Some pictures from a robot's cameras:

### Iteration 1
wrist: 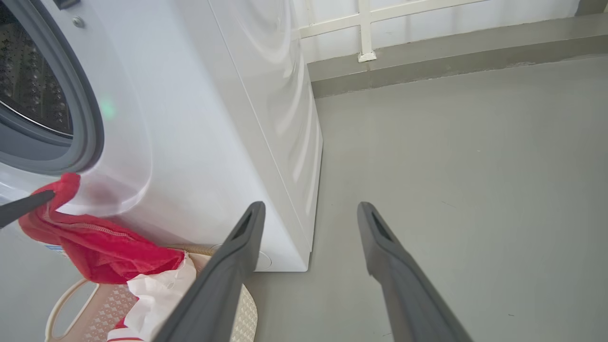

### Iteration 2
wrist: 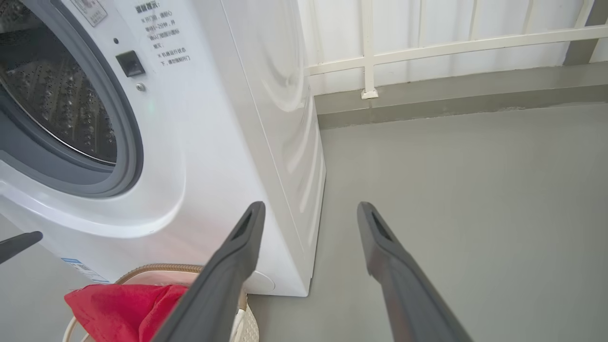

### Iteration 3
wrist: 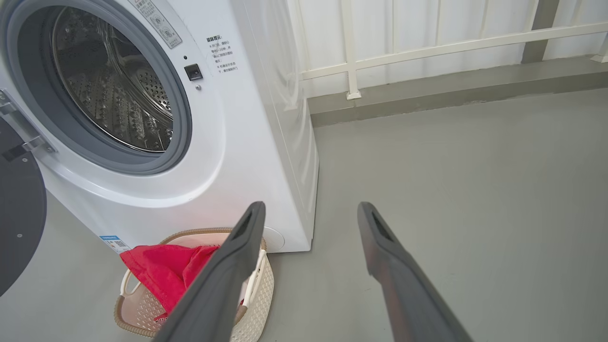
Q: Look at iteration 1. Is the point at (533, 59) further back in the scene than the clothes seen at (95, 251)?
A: Yes.
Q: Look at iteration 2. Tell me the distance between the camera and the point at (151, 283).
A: 18.0in.
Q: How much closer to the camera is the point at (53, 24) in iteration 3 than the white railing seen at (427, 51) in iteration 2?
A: 21.7in.
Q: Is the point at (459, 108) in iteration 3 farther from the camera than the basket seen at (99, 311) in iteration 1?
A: Yes.
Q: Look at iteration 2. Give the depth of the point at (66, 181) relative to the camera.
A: 14.4in.
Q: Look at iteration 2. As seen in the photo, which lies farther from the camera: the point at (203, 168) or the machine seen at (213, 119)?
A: The point at (203, 168).
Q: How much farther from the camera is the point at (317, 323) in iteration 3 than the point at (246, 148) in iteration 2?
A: 8.7in.
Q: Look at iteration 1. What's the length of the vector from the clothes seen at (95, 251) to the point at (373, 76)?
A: 38.4in.
